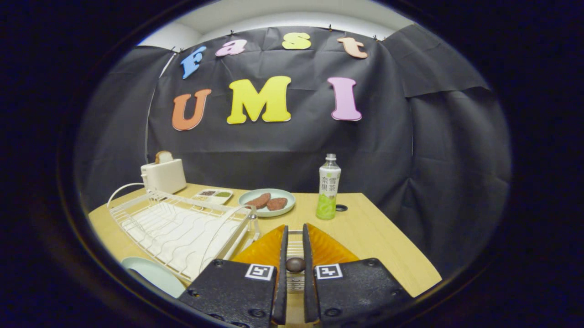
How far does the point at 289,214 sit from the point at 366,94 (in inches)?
30.37

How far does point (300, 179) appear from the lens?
2.433 ft

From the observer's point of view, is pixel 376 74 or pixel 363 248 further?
pixel 376 74

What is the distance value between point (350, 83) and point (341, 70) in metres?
0.107

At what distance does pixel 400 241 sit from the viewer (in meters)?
0.242

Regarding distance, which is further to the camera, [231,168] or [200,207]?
[231,168]

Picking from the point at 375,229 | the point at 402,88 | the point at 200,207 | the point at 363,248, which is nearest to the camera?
the point at 363,248

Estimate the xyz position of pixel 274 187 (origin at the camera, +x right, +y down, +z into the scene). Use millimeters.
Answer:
(-110, 117, 753)

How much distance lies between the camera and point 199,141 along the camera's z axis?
713mm

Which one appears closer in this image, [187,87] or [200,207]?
[200,207]

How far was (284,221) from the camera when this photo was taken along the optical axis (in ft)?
1.291

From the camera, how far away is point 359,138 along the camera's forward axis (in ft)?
2.263

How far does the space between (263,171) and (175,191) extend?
47.5cm

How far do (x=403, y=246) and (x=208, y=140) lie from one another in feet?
3.214

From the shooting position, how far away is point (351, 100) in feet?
2.140

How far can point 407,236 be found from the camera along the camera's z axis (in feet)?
1.902

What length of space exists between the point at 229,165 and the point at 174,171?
0.310m

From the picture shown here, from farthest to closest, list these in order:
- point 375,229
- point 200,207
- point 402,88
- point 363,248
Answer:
point 402,88
point 200,207
point 375,229
point 363,248

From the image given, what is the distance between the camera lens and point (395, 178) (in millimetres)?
698

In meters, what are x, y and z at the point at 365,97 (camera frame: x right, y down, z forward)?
(0.377, -0.440, 0.643)

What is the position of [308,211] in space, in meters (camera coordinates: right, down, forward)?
(0.040, 0.164, 0.466)

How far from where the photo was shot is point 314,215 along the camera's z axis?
0.436 m

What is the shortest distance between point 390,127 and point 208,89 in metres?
1.099
